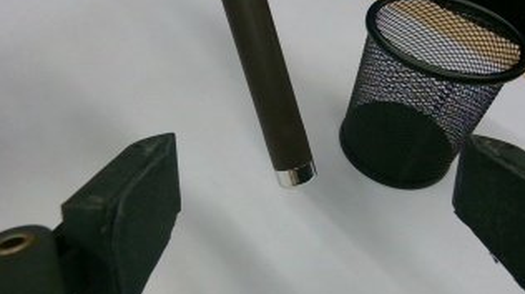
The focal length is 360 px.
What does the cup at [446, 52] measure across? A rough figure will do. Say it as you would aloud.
Three inches.
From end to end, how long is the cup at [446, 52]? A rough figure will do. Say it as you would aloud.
Five inches.
